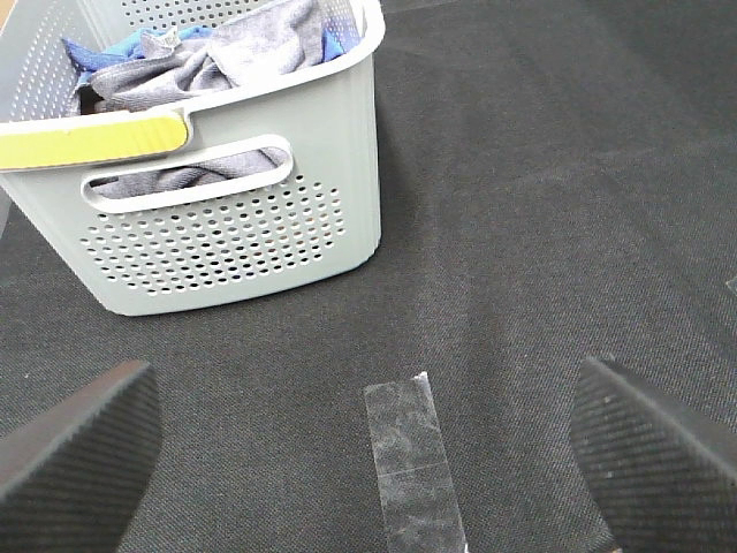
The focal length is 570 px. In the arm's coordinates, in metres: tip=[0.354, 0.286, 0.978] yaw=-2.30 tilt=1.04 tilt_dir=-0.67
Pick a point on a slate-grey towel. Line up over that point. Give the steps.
Slate-grey towel: at (220, 59)
Spot straight below the gripper: below the picture
Error right in the picture: about -0.133 m
Error up in the picture: about 0.376 m
Picture right, in the arm's axes = (cos(yaw), sin(yaw)) = (cos(-2.30), sin(-2.30)) = (-0.666, -0.746)
Picture up, in the arm's axes = (-sin(yaw), cos(yaw)) = (0.746, -0.666)
Move = error right * picture right + error up * picture up = -0.133 * (-0.666, -0.746) + 0.376 * (0.746, -0.666) = (0.369, -0.151) m
Goal = tip + move = (0.354, 0.286) + (0.369, -0.151) = (0.723, 0.135) m
Distance to move = sqrt(0.369^2 + (-0.151)^2) = 0.399 m
Lined up before the move (within 0.02 m)? 0.399 >= 0.02, so no
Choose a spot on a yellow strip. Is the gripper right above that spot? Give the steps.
Yellow strip: at (98, 141)
Spot straight below the gripper: below the picture
Error right in the picture: about -0.144 m
Error up in the picture: about 0.180 m
Picture right, in the arm's axes = (cos(yaw), sin(yaw)) = (cos(-2.30), sin(-2.30)) = (-0.666, -0.746)
Picture up, in the arm's axes = (-sin(yaw), cos(yaw)) = (0.746, -0.666)
Move = error right * picture right + error up * picture up = -0.144 * (-0.666, -0.746) + 0.180 * (0.746, -0.666) = (0.230, -0.012) m
Goal = tip + move = (0.354, 0.286) + (0.230, -0.012) = (0.584, 0.274) m
Distance to move = sqrt(0.230^2 + (-0.012)^2) = 0.230 m
Lined up (within 0.02 m)? 0.230 >= 0.02, so no
